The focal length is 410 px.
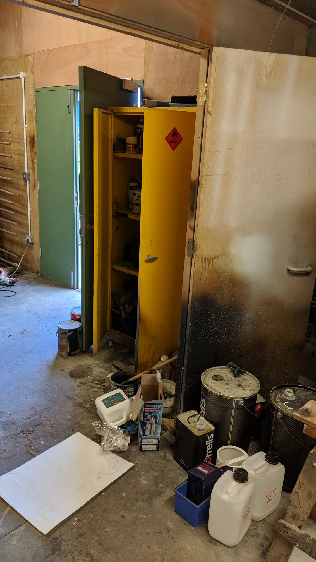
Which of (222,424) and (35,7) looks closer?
(35,7)

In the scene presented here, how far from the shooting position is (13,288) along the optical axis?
4699mm

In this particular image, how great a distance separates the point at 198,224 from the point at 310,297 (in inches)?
37.1

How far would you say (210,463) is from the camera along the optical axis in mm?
1992

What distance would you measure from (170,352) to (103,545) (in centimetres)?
155

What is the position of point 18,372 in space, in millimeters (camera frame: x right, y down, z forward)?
(-1027, 676, 3021)

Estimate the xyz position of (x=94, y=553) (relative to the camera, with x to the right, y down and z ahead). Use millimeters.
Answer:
(-269, 1149, 1728)

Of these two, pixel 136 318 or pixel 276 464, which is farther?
pixel 136 318

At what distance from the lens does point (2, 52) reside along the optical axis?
4984mm

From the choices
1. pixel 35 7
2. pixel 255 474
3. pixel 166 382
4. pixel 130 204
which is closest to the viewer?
pixel 35 7

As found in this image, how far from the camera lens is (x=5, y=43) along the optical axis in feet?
16.1

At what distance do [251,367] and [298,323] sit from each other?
0.41m

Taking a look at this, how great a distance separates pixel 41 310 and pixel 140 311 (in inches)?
63.3

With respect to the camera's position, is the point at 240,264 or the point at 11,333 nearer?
the point at 240,264

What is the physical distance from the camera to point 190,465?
7.03ft

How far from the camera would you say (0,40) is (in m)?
4.99

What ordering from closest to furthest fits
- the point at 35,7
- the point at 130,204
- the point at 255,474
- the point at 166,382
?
1. the point at 35,7
2. the point at 255,474
3. the point at 166,382
4. the point at 130,204

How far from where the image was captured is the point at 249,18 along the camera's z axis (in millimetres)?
2139

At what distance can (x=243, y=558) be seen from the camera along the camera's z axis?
1.75 m

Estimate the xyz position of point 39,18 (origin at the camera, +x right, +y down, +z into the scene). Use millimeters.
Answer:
(-1247, -2758, 4312)

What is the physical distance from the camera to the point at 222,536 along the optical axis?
1.80m

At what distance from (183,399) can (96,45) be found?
3.23m

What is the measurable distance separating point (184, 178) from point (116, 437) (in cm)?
172
